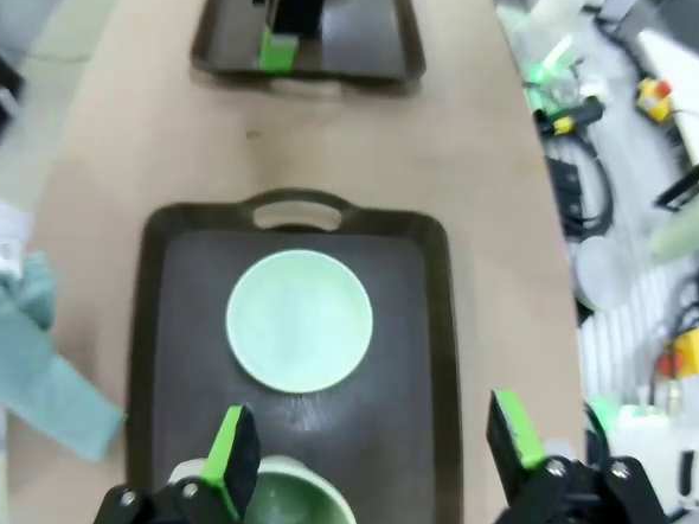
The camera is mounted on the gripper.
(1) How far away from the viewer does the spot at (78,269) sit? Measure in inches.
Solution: 14.6 inches or so.
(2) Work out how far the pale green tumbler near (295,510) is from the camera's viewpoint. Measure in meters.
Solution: Depth: 0.323 meters.
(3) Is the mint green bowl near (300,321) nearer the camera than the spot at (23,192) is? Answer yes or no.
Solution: yes
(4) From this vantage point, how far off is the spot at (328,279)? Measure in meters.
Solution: Around 0.348 meters.
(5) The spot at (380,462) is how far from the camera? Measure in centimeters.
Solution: The camera is 35.1 centimeters from the spot at (380,462).
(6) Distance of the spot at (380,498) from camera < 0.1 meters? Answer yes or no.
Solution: no
